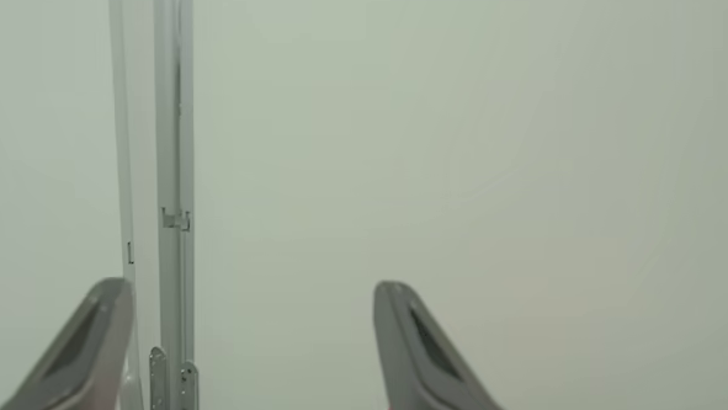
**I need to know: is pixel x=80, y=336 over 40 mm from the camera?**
yes

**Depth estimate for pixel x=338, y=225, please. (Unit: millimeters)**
865 mm

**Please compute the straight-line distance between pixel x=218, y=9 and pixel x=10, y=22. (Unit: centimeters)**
32.2 cm

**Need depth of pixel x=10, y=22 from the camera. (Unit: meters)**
0.661 m

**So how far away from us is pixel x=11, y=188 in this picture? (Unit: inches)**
26.5 in

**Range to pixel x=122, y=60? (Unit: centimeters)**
87.7 cm

